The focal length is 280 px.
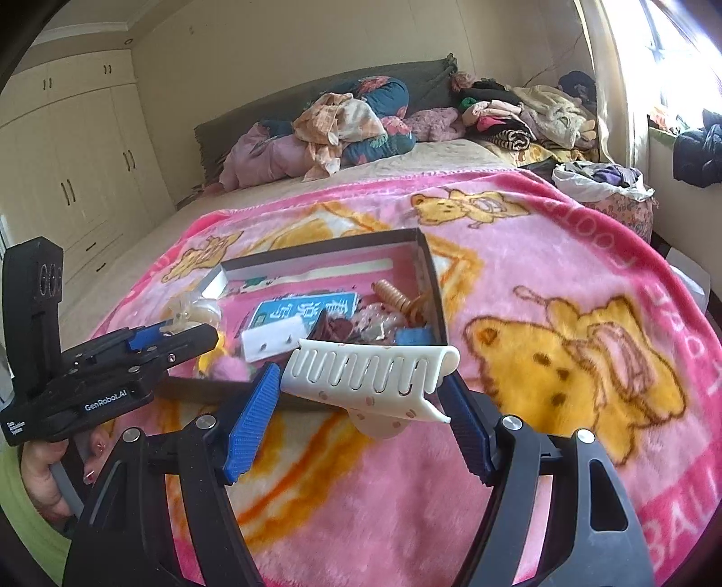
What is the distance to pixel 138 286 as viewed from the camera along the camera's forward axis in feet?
1.63

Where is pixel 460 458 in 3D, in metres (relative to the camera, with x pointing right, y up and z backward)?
(0.064, -0.100, -0.144)

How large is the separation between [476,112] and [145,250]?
1.80 metres

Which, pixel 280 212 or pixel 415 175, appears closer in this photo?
pixel 280 212

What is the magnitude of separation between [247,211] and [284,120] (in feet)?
4.66

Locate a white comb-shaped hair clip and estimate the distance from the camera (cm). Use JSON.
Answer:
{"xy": [375, 375], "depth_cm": 10.1}

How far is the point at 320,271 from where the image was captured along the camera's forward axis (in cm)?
36.6

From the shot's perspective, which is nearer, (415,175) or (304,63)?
(415,175)

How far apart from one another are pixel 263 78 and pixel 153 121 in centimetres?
136.2

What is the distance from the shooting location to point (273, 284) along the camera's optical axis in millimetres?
371

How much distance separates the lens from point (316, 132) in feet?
3.45

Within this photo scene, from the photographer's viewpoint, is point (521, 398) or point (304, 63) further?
point (304, 63)

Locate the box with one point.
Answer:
[429, 280]

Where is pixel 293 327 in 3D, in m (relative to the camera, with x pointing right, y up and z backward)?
(-0.063, -0.030, -0.265)

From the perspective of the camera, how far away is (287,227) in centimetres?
55.8

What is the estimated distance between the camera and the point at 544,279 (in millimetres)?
258

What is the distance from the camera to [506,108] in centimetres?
111.1

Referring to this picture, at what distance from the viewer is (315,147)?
3.586ft

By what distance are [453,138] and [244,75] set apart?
72.43 inches
